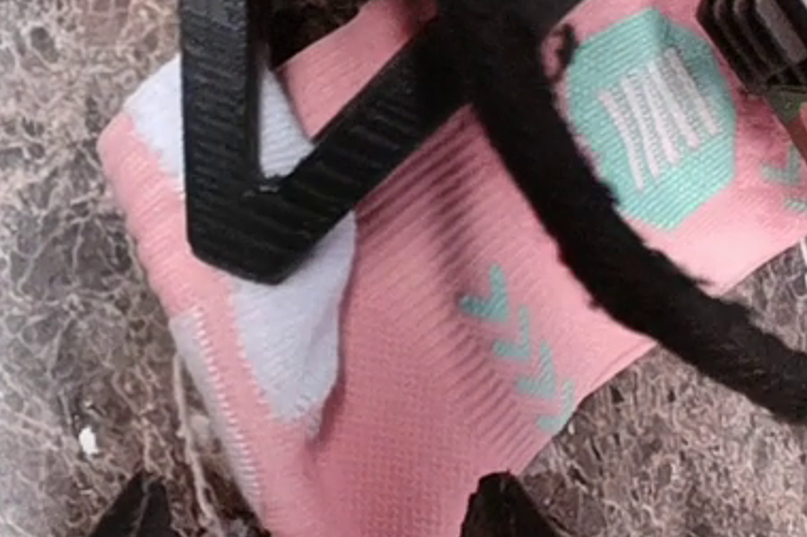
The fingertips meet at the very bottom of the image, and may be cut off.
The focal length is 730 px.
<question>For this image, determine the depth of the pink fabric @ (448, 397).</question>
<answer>Around 12.8 centimetres.</answer>
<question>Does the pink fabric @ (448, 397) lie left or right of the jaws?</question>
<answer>My answer: right.</answer>
